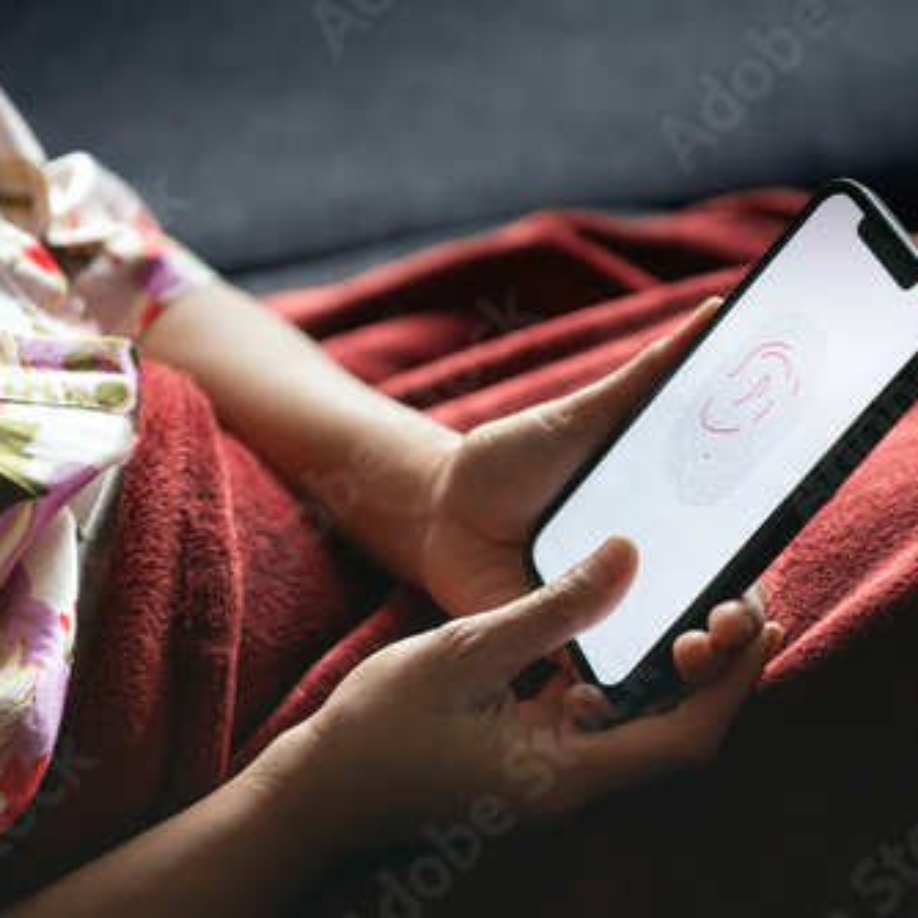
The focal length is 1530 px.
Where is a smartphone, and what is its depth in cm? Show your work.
Pixel: (754, 432)
Endpoints: (573, 658), (902, 229)
Span in the image = √((902 - 573)² + (658 - 229)²) = 541 px
Physical span ≈ 13.3 cm
Depth = focal length × physical span / span in the image = 1530 × 13.3 / 541 = 37.6 cm
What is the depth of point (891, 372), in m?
0.350
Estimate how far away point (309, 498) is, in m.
0.451
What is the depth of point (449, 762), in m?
0.370
